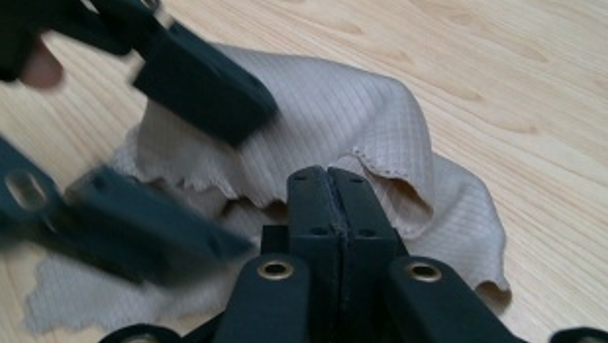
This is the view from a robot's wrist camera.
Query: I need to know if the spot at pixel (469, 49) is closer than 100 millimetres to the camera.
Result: no
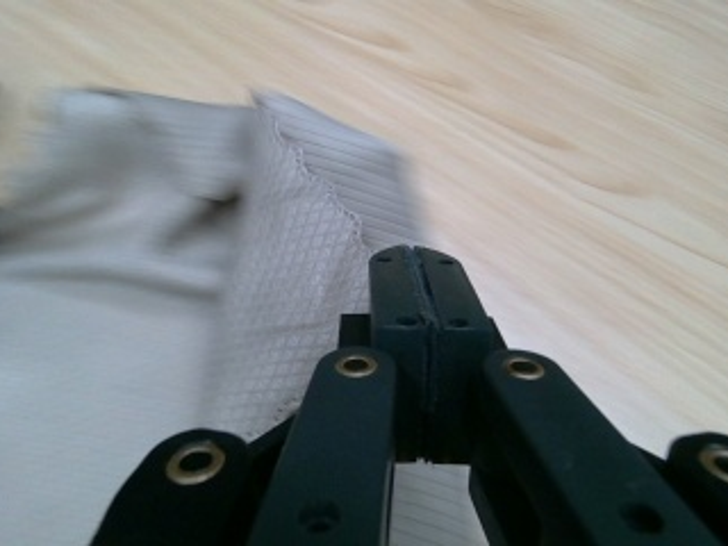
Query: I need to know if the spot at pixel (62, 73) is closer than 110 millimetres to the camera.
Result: no
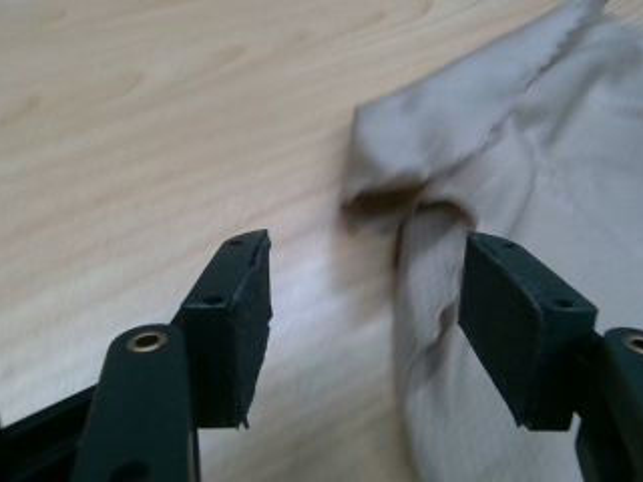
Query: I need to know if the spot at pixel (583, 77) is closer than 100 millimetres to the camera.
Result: no
